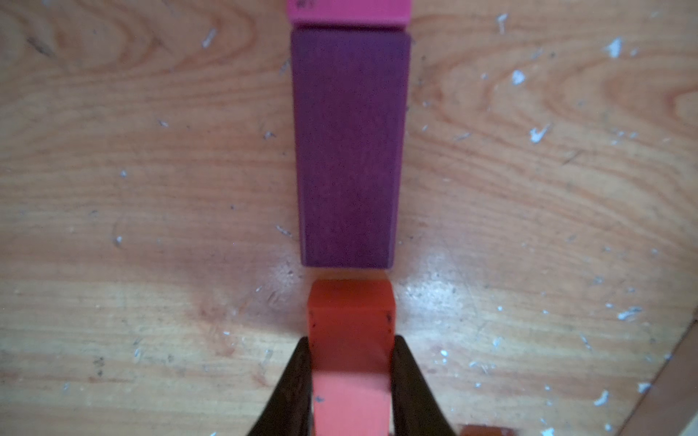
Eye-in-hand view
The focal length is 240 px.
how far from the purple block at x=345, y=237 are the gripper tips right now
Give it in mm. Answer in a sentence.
The gap between the jaw tips and the purple block at x=345, y=237 is about 49 mm.
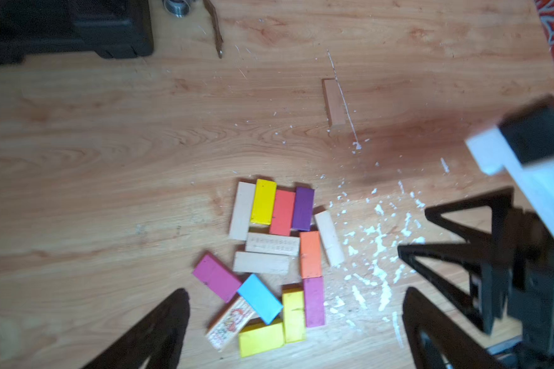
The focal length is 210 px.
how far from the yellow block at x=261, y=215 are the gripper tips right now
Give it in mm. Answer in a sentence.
The gap between the jaw tips and the yellow block at x=261, y=215 is about 215 mm.
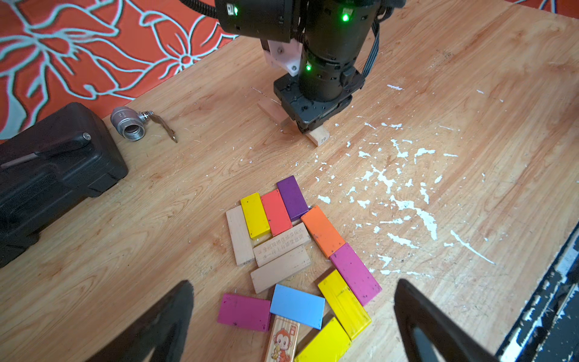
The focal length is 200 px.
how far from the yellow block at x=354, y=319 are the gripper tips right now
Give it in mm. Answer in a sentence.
The gap between the jaw tips and the yellow block at x=354, y=319 is about 171 mm.
